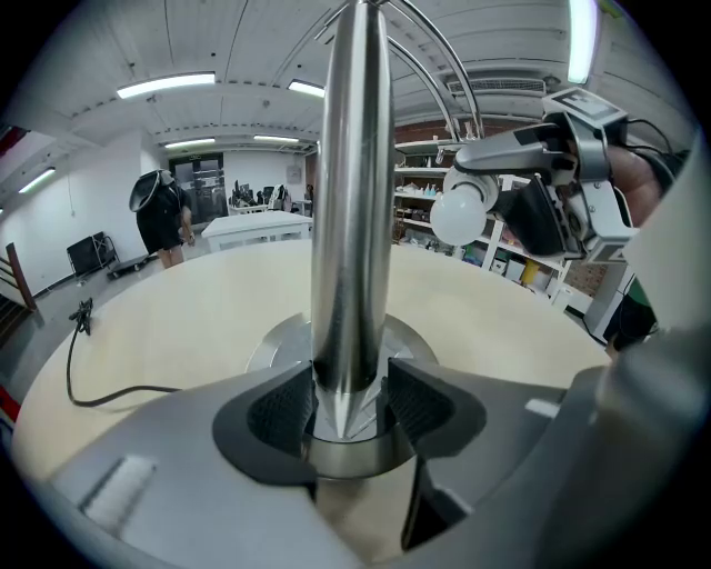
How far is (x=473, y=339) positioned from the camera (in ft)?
0.57

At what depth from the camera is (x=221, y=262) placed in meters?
0.37

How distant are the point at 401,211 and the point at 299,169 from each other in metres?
3.94

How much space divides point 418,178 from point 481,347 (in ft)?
11.72

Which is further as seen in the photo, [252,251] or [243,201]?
[243,201]

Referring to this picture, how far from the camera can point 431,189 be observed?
7.489ft

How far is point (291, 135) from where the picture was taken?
381.9 centimetres

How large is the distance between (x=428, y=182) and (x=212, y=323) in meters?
3.56

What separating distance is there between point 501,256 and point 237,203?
458.5 cm

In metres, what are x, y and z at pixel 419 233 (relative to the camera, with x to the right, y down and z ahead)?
(1.278, -0.899, 2.970)

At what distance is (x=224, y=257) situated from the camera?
1.325ft

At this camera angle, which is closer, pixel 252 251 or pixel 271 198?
pixel 252 251

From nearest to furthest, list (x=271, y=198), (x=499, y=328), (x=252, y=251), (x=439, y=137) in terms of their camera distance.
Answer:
1. (x=499, y=328)
2. (x=252, y=251)
3. (x=439, y=137)
4. (x=271, y=198)

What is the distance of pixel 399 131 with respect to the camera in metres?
2.82

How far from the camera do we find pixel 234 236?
75.5cm

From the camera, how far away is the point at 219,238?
27.66 inches

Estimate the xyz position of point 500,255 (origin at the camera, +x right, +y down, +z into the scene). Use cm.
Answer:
(203.9, -36.3, 183.9)
